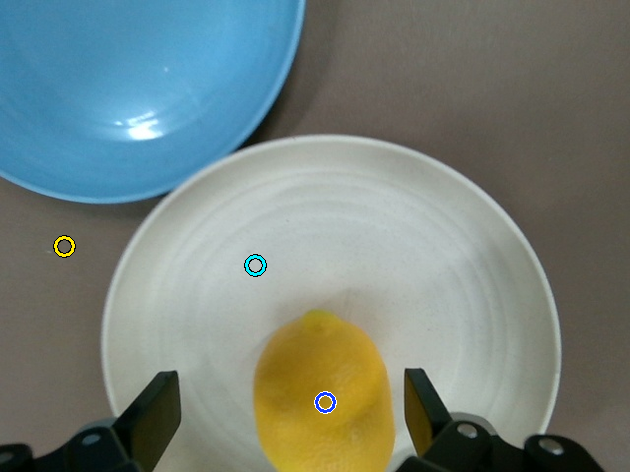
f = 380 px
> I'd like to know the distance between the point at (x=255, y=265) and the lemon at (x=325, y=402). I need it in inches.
3.2 in
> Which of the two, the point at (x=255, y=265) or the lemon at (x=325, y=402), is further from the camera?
The point at (x=255, y=265)
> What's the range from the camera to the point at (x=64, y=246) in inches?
8.4 in
